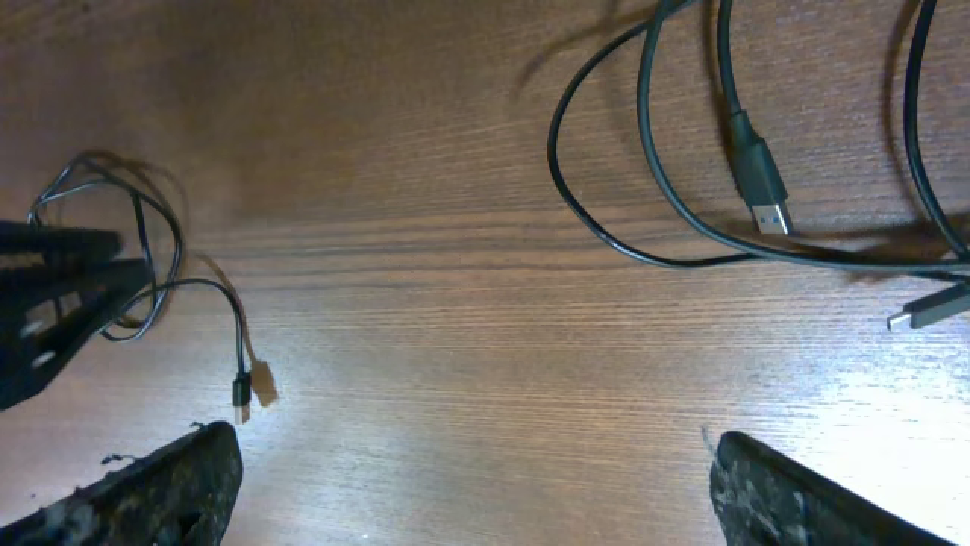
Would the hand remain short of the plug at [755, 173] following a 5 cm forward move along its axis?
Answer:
Yep.
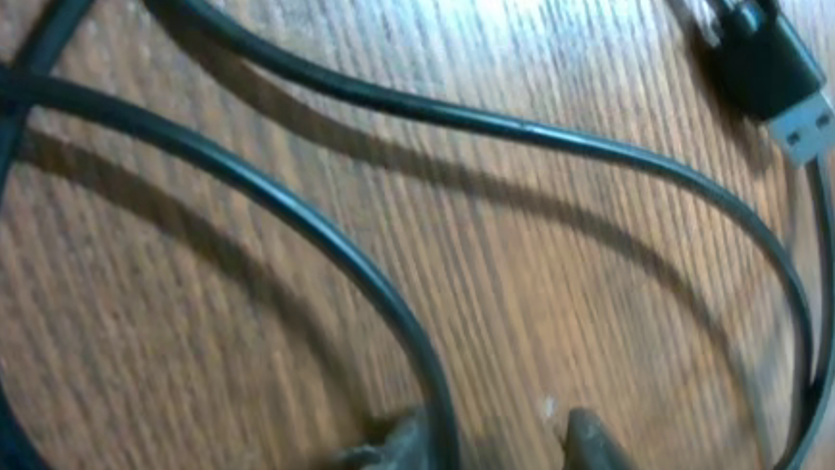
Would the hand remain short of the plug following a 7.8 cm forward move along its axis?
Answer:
Nope.
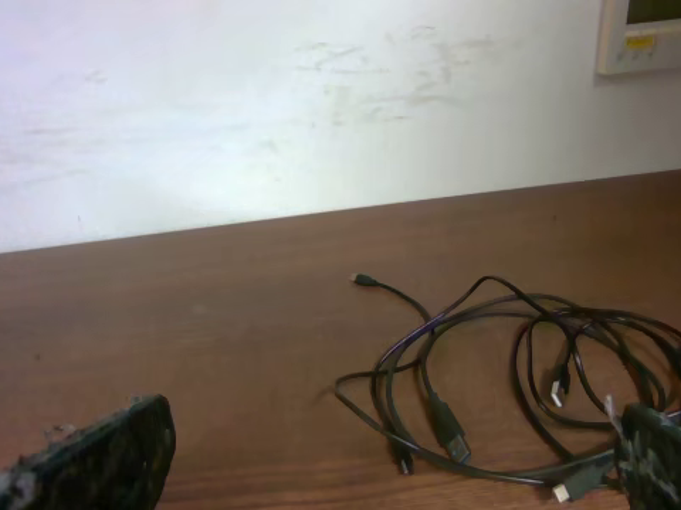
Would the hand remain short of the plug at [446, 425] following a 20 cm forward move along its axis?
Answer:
Nope.
